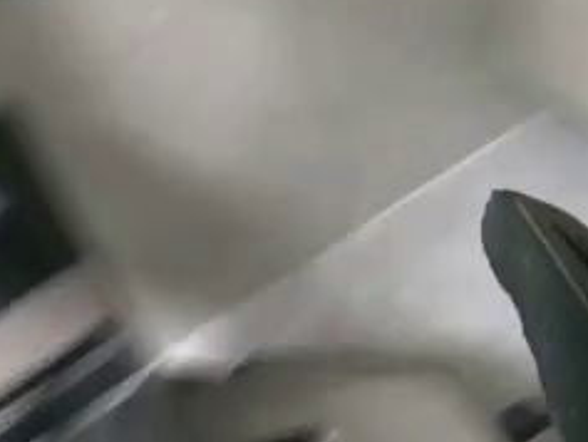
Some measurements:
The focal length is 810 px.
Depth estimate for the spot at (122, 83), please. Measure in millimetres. It's 789 millimeters away.
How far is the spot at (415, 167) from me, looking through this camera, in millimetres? Close to 1018 millimeters.
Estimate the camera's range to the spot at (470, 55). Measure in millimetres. Somewhere near 943 millimeters.
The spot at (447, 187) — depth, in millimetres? That's 1041 millimeters.
